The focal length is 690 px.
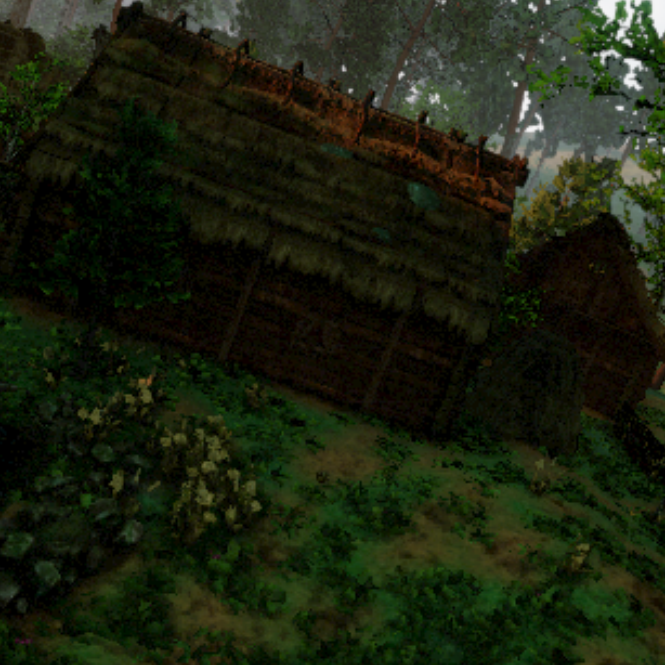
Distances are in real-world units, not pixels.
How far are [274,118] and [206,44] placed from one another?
304 cm

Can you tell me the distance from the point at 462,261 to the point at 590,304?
14.2 meters

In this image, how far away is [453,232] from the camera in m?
19.0

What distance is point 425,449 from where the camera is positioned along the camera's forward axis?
17.3m

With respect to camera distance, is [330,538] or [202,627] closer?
[202,627]

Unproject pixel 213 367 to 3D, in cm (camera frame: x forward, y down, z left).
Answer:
(1810, 82, 303)

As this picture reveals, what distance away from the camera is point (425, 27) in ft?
250

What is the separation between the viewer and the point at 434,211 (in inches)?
746

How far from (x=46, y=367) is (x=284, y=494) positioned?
6.24 m

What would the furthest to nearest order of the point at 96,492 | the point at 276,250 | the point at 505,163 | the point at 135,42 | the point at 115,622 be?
the point at 505,163 > the point at 135,42 > the point at 276,250 > the point at 96,492 > the point at 115,622

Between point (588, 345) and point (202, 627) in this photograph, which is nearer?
point (202, 627)

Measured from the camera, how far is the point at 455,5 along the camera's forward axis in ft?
235

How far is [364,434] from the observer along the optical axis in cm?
1717

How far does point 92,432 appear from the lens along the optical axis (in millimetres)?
14125

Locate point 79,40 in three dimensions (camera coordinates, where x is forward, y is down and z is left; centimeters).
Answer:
(6796, -2908, 2491)

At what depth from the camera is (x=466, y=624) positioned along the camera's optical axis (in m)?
10.5

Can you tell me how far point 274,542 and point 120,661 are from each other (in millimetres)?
4115

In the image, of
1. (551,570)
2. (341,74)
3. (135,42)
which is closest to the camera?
(551,570)

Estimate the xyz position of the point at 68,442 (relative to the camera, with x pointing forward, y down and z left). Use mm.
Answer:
(13943, 2097, 5122)

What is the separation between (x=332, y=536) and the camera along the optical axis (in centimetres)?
1316

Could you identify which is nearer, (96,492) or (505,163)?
(96,492)

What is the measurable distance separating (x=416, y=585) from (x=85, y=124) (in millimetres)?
13338

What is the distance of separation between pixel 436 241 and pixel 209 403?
7285 millimetres
